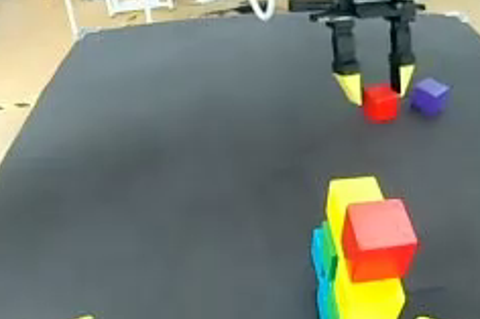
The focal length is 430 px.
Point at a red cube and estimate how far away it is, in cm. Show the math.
Position in the image: (377, 238)
Edge pixels: (374, 202), (383, 279)
Span in the image = sqrt((383 - 374)^2 + (279 - 202)^2) = 78 px
True span: about 3.9 cm
Depth = focal length * true span / span in the image = 430 * 3.9 / 78 = 21.5 cm
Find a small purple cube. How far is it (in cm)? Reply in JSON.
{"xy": [428, 92], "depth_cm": 46.0}
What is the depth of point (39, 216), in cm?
36.7
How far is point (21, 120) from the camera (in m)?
1.861
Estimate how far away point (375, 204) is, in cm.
21.4
